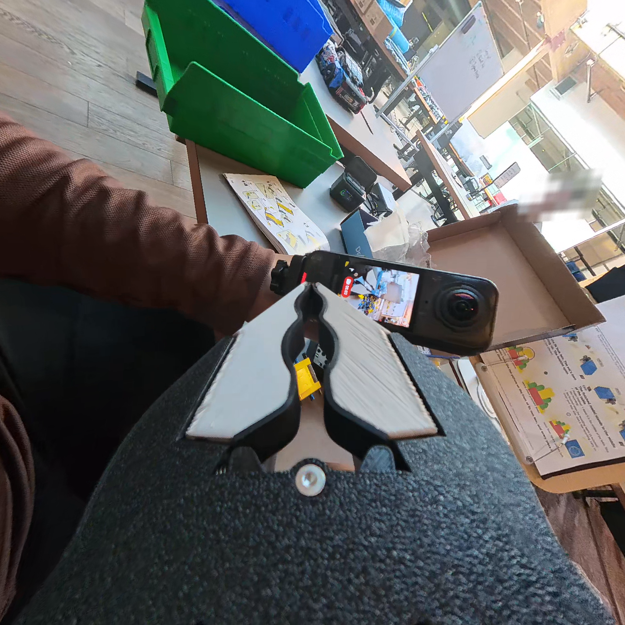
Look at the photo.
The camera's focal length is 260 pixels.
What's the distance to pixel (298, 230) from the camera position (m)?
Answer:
0.447
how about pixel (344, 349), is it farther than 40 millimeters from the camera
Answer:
yes
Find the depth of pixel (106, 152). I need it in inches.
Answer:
41.5
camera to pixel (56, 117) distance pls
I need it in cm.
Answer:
98.4
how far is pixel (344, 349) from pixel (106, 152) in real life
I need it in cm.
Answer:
143.6
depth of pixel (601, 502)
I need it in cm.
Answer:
135.9
